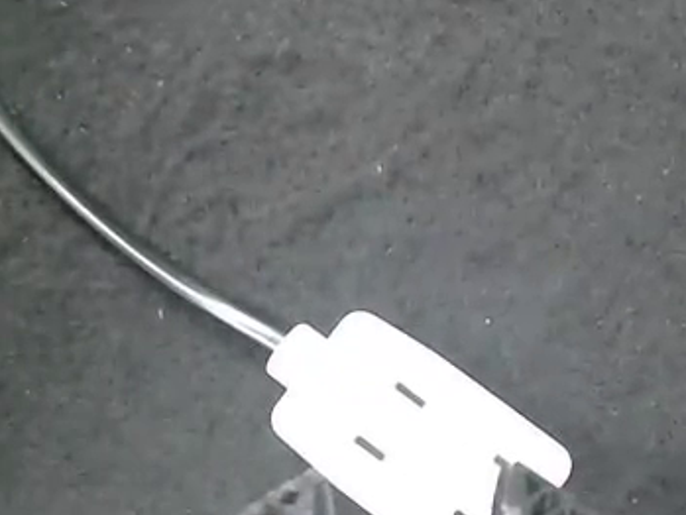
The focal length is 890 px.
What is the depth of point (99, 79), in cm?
18.4
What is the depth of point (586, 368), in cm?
17.8
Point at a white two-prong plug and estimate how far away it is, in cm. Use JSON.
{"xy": [376, 411], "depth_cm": 16.0}
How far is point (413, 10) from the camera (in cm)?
18.8
